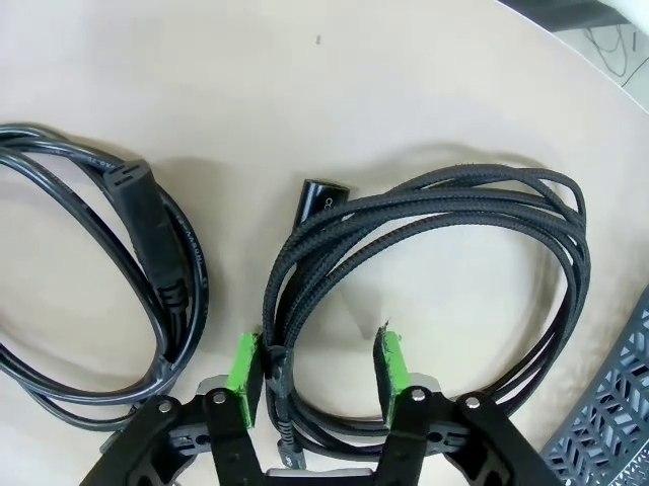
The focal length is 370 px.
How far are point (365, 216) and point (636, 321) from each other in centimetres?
22.0

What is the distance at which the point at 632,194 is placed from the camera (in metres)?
0.15

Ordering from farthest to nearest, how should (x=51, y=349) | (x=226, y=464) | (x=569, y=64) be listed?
(x=51, y=349) → (x=569, y=64) → (x=226, y=464)

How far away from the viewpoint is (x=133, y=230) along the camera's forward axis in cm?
11.4

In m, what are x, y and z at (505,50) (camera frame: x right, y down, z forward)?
(0.073, -0.083, 0.123)

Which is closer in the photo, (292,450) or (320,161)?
(320,161)

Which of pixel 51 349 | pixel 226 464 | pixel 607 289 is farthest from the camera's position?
pixel 607 289

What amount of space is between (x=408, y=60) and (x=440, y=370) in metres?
0.15

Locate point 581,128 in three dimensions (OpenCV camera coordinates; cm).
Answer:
(12.1, -5.8, 13.8)

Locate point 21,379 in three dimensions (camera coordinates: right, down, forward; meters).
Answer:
(-0.166, 0.070, 0.141)

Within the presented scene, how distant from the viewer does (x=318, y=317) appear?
0.522 feet

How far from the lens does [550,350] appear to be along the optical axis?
0.17 meters

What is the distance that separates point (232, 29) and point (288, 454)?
0.638 feet

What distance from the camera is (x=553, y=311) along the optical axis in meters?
0.17

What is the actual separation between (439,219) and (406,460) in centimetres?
8.4

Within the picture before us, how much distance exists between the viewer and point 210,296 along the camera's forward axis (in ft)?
0.50

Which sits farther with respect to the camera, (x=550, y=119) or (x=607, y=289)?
(x=607, y=289)

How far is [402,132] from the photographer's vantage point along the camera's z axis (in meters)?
0.13

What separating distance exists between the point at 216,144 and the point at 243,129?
1.2 centimetres

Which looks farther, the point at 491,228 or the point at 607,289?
the point at 607,289

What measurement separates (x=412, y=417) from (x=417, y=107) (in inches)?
4.25

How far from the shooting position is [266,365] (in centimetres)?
14.3

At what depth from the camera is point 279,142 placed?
131 mm
